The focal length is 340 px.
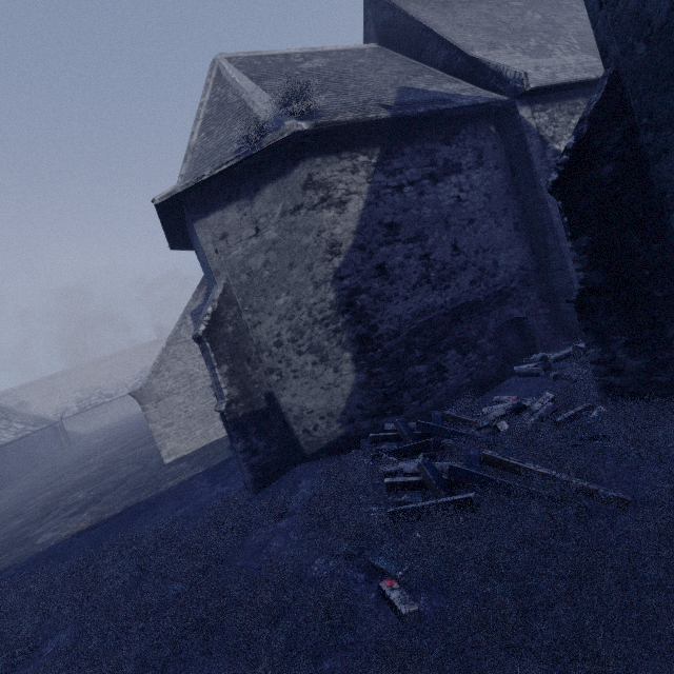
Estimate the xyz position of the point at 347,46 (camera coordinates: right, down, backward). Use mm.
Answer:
(350, -10143, -11781)

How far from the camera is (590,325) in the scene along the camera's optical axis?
5.51 m

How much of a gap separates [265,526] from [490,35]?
51.5 feet

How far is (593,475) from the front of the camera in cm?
424

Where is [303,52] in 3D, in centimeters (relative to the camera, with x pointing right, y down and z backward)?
(-108, -929, -1098)

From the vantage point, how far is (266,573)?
15.8ft

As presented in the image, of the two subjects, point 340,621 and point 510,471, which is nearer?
point 340,621

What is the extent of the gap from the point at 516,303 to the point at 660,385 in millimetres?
4648

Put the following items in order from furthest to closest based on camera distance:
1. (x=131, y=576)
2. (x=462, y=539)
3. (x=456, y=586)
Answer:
(x=131, y=576), (x=462, y=539), (x=456, y=586)

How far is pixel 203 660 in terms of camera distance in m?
4.12

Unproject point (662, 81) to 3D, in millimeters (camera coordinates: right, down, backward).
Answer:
(3601, -2821, -3723)

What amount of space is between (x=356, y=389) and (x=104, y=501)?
1059cm

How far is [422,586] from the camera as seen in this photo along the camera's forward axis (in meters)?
3.77

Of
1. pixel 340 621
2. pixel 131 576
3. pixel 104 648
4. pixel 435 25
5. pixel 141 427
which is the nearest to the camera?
pixel 340 621

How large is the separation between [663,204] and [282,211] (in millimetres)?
6485

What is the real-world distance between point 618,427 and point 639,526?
1.96m

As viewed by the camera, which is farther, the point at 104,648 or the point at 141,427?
the point at 141,427

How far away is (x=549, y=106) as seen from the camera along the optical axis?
9297 mm

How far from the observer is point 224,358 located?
8.09 m

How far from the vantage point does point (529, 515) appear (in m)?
4.00

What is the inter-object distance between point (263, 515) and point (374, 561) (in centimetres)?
272

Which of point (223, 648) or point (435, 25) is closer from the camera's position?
point (223, 648)

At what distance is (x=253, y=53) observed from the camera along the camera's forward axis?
10570 millimetres
